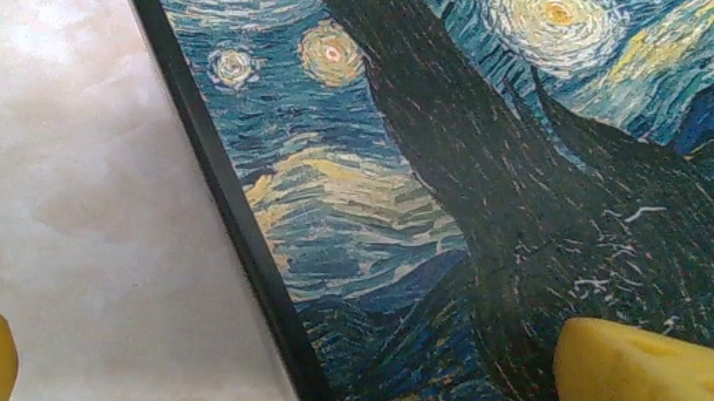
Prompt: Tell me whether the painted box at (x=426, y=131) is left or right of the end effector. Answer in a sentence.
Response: Relative to my fingers, the painted box at (x=426, y=131) is on my right.

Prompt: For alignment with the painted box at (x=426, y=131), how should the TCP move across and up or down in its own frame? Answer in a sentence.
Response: To center the painted box at (x=426, y=131) on the tool axis, the gripper moves 3.0 centimeters right and 2.6 centimeters up.

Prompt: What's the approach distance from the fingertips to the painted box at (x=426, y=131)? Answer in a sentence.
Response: Depth-wise, along the approach, the painted box at (x=426, y=131) lies in front of the fingers by 3.4 centimeters.

